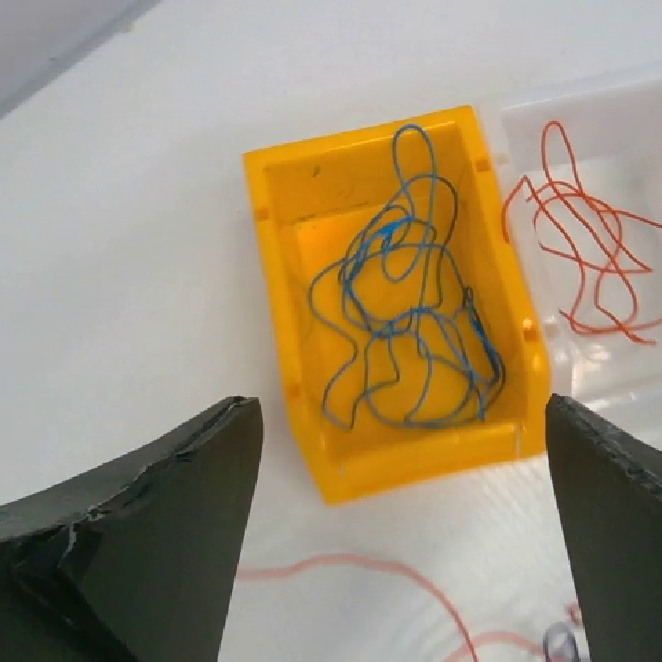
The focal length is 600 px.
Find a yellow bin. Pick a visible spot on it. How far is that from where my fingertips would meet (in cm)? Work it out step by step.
Where the fingertips would meet: pixel (401, 410), depth ≈ 14.9 cm
Yellow bin: pixel (320, 179), depth ≈ 32.3 cm
Ahead = object depth - fingertip depth = 32.3 - 14.9 = 17.4 cm
Right of the fingertips ≈ -4.5 cm
Down from the fingertips ≈ -10.3 cm
Total distance = sqrt(ahead^2 + right^2 + down^2) = sqrt(17.4^2 + (-4.5)^2 + (-10.3)^2) = 20.7 cm
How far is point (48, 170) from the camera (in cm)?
38.1
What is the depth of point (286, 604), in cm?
32.5
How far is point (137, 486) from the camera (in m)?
0.088
